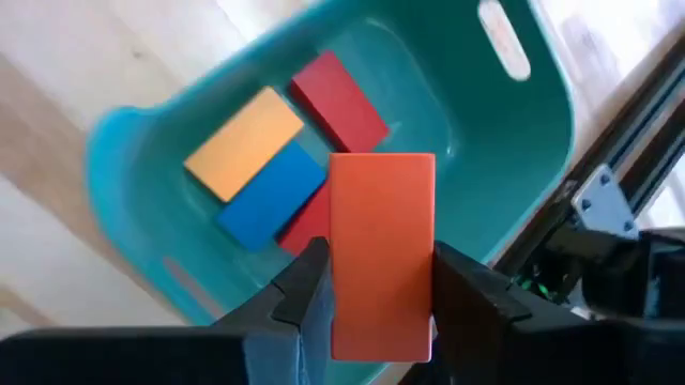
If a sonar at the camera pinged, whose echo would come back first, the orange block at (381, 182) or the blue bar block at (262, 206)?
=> the orange block
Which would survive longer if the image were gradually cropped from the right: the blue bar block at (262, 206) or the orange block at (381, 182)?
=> the blue bar block
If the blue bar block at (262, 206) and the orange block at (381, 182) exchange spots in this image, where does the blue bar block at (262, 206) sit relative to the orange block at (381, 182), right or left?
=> right
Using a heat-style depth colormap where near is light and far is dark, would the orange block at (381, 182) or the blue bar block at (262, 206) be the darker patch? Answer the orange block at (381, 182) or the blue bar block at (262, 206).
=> the blue bar block
